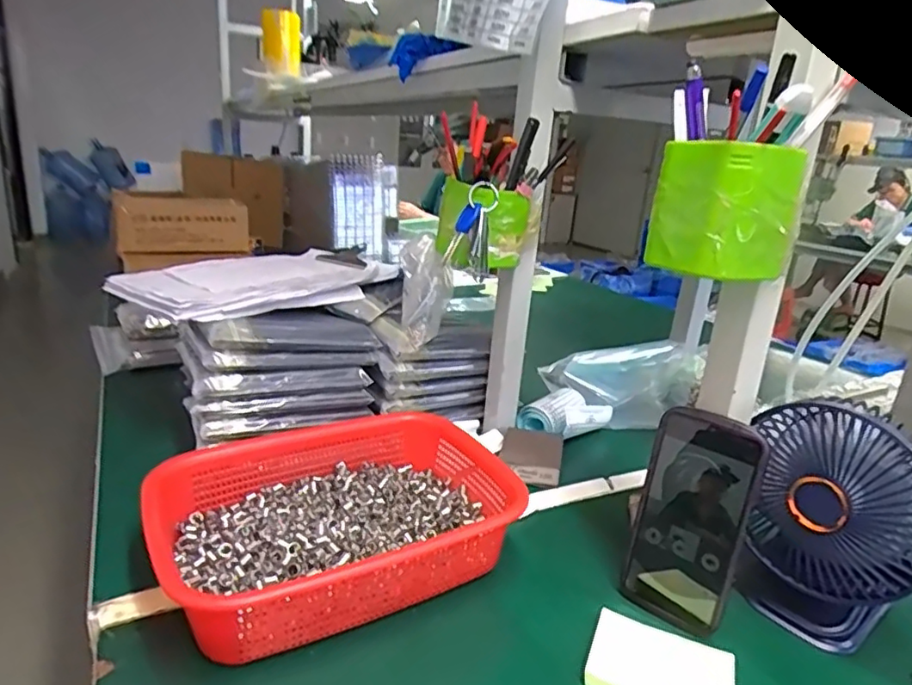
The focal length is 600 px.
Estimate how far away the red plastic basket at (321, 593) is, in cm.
50.9
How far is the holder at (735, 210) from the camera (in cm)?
38.6
